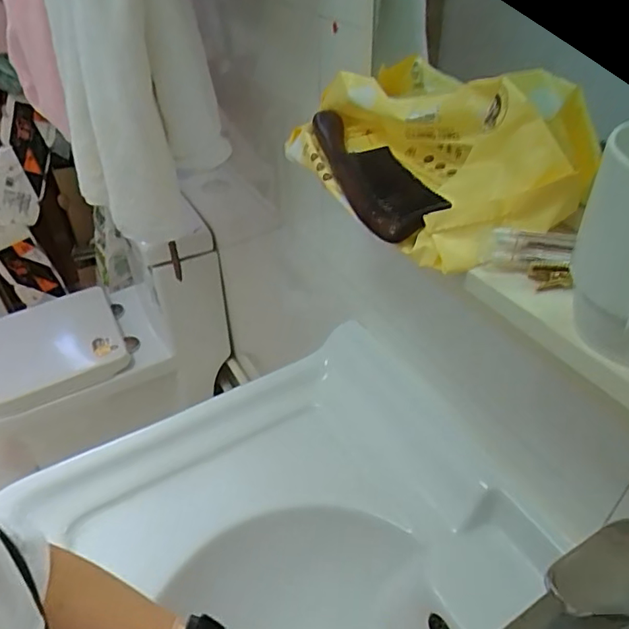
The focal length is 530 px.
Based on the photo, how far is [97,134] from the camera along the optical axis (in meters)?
0.560

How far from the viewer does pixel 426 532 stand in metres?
0.517

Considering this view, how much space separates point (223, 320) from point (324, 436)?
728 millimetres

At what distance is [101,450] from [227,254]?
0.652 metres

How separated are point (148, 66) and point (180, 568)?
0.509m

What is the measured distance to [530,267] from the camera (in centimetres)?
30.4

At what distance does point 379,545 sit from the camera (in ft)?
1.708

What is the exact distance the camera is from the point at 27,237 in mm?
1685

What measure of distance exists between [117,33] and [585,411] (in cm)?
53.5

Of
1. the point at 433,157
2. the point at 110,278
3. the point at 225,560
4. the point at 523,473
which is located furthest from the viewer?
the point at 110,278

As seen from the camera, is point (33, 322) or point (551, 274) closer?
point (551, 274)

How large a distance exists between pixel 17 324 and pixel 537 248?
60.19 inches

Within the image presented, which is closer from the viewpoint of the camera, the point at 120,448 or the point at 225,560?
the point at 225,560

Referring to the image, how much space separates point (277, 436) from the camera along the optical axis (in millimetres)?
614

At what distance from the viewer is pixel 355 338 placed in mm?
649

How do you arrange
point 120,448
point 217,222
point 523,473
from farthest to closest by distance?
point 217,222 → point 120,448 → point 523,473

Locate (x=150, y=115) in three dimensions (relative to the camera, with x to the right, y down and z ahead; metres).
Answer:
(-0.177, -0.214, 0.568)

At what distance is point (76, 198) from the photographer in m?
1.693

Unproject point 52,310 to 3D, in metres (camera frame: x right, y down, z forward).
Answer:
(-0.735, -0.012, 1.476)

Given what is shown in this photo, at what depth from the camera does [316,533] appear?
1.750 feet

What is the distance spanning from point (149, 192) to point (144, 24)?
0.177m

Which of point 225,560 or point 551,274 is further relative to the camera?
point 225,560

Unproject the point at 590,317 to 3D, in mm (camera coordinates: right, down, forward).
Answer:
(132, 1, 252)
